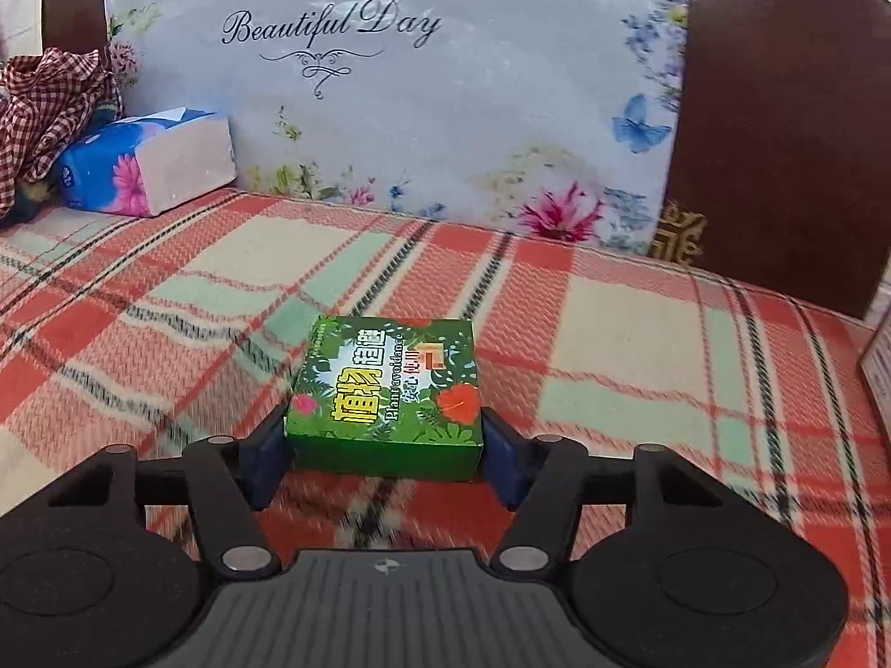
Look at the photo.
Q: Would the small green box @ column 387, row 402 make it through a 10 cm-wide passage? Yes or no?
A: Yes.
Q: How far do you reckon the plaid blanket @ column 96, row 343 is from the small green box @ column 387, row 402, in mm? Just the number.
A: 147
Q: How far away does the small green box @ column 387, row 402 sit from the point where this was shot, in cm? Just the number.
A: 12.9
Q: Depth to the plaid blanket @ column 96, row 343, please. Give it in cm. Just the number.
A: 18.7
